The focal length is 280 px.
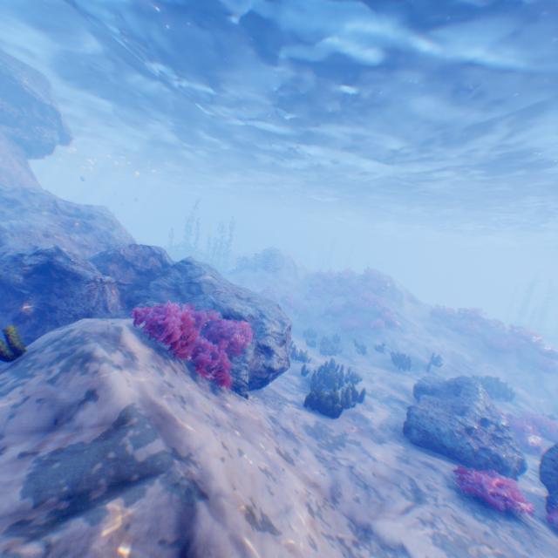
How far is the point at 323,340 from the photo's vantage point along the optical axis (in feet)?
58.7

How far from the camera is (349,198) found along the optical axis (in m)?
36.2

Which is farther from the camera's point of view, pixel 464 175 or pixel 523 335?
pixel 464 175

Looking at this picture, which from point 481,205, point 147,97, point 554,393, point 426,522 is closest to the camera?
point 426,522

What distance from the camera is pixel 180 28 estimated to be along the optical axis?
11.0m

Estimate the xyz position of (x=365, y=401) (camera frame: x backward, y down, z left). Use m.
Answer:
(-10.53, 4.62, -3.27)

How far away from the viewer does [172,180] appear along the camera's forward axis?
1937 inches

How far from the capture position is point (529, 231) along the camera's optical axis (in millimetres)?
35281

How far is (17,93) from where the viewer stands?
15734mm

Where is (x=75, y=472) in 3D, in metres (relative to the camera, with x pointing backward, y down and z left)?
(-2.45, 1.70, 1.79)

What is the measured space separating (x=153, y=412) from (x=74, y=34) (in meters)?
17.7

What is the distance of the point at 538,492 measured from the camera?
23.2 ft

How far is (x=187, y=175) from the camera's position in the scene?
139 feet

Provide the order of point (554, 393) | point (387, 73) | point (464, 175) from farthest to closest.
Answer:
1. point (464, 175)
2. point (554, 393)
3. point (387, 73)

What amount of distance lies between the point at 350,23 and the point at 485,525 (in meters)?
13.5

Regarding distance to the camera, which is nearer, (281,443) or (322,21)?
(281,443)

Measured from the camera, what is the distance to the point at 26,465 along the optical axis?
2.49m

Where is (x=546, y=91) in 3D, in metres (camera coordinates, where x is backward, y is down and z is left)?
(-10.64, -7.13, -10.19)

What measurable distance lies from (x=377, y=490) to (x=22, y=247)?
1157 cm

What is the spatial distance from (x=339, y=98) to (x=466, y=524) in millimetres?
15848

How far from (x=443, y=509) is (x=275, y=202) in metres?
51.2

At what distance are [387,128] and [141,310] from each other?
1654 cm

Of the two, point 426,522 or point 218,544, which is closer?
point 218,544
